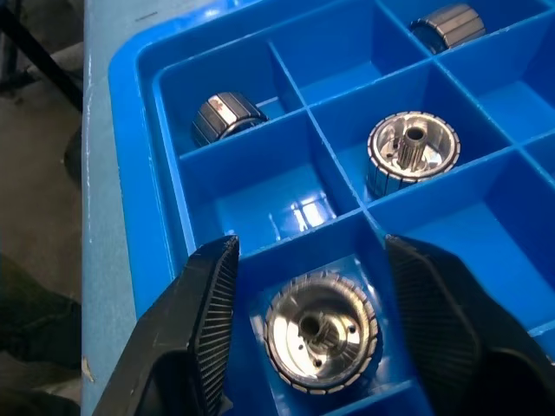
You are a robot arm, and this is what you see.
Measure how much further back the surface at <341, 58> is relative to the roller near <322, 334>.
around 2.8 inches
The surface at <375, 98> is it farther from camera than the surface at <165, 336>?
yes
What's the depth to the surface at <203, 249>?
around 3.7 inches
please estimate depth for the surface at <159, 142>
around 5.4 inches
